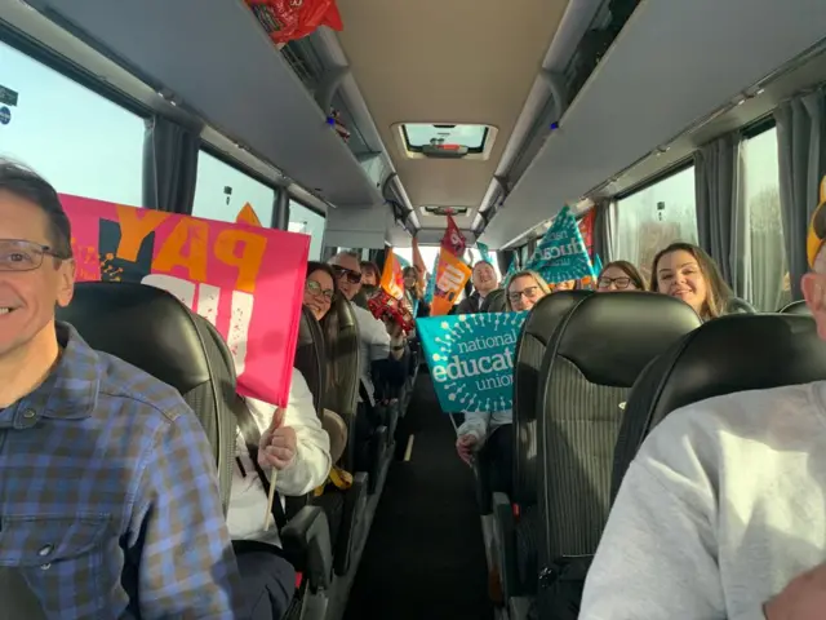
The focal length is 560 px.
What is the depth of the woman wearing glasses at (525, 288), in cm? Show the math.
Edge pixels: (505, 290), (550, 290)
Actual size ≈ 30.9 cm
Size in pixels = 550 - 505 = 45 px
Depth = focal length × actual size / size in pixels = 560 × 30.9 / 45 = 384.5 cm
